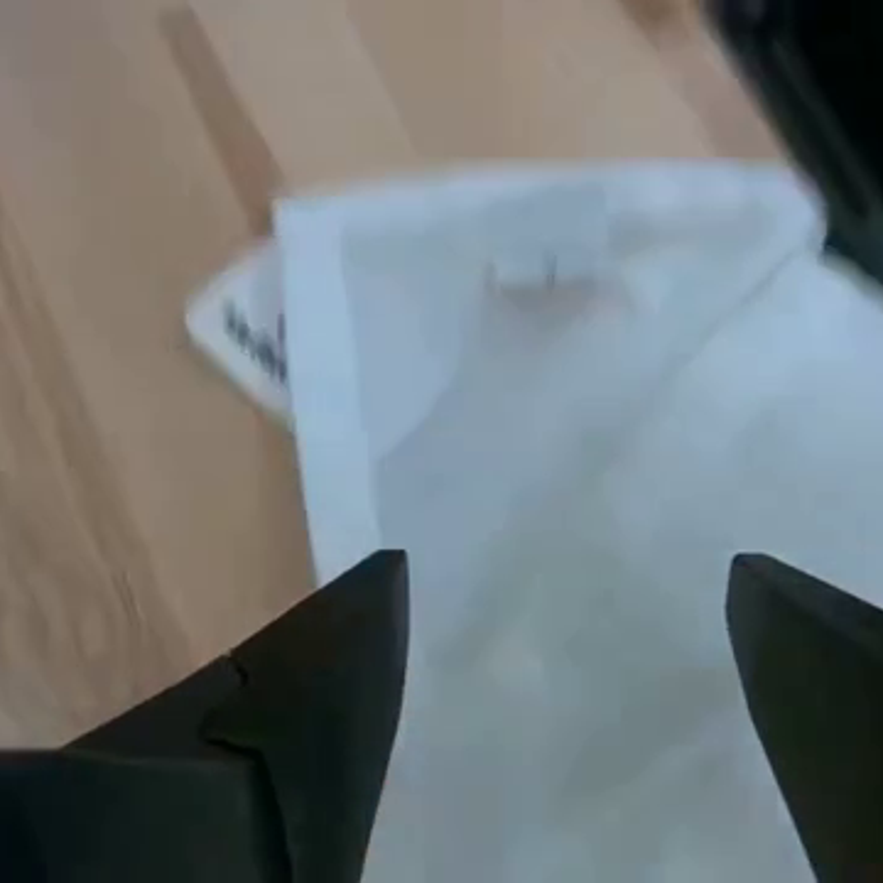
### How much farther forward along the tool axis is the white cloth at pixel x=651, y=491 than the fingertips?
The along-axis distance from the fingertips to the white cloth at pixel x=651, y=491 works out to 4.5cm.

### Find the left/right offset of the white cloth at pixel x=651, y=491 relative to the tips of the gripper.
The left/right gap between the gripper fingers and the white cloth at pixel x=651, y=491 measures 1.7cm to the right.

